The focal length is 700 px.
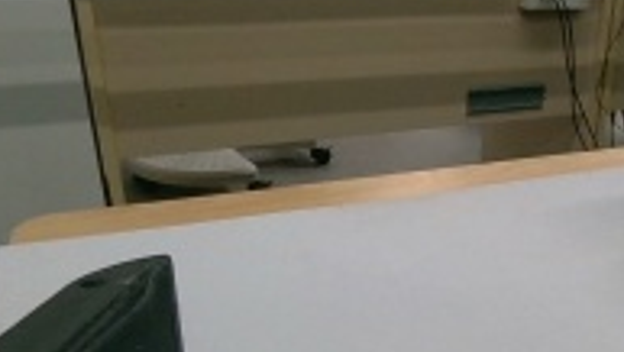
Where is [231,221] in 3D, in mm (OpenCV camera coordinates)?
(-49, 29, 461)

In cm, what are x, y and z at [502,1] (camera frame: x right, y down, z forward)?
(43.0, -39.3, 156.7)

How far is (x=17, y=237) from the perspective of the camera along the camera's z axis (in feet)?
1.65

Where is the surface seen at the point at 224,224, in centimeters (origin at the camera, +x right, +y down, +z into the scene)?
(-5.3, 3.1, 45.8)

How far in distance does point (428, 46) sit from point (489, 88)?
0.635 ft

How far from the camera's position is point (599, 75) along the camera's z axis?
1688mm

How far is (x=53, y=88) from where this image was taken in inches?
54.95

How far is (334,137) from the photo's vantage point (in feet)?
5.28

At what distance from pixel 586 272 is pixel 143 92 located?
3.992 feet

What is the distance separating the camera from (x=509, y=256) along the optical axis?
1.304ft

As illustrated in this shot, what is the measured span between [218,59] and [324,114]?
25.4 cm

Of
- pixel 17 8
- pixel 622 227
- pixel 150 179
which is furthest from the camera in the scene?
pixel 150 179

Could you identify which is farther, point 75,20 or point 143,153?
point 143,153

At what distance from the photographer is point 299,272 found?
39.2 cm

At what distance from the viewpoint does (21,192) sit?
4.732 feet

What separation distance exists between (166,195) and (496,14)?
107.2 centimetres

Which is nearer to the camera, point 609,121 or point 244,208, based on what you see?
point 244,208

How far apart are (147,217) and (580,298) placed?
0.30 meters

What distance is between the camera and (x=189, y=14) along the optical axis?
1438 millimetres

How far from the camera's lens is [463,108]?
1650 millimetres

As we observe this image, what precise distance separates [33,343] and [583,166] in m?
0.56

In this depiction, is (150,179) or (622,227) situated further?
(150,179)

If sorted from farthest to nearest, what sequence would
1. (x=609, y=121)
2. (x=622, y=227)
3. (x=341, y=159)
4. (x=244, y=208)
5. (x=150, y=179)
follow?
(x=341, y=159) > (x=150, y=179) > (x=609, y=121) > (x=244, y=208) > (x=622, y=227)
